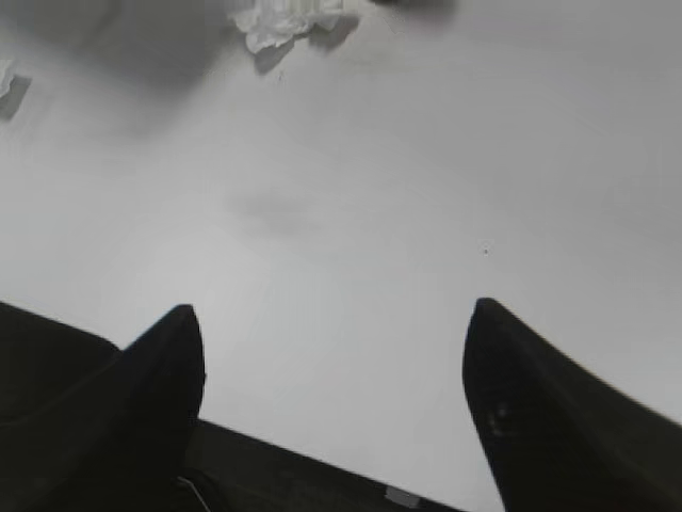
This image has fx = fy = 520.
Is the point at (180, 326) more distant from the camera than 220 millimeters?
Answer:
No.
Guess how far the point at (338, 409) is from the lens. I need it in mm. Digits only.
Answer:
296
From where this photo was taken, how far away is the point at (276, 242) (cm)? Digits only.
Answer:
33.6
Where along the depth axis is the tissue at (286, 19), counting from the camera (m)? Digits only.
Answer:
0.394
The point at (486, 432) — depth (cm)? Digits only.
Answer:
10.9
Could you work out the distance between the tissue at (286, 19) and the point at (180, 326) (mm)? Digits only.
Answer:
342
